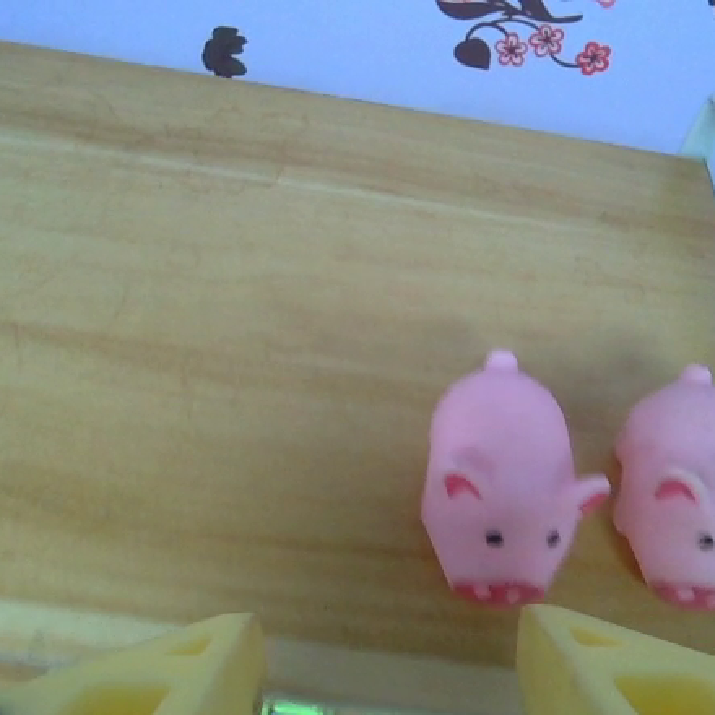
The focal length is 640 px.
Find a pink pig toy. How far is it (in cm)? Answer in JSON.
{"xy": [507, 502], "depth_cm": 11.7}
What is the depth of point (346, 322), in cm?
16.9
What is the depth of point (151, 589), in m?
0.124
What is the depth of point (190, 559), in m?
0.128
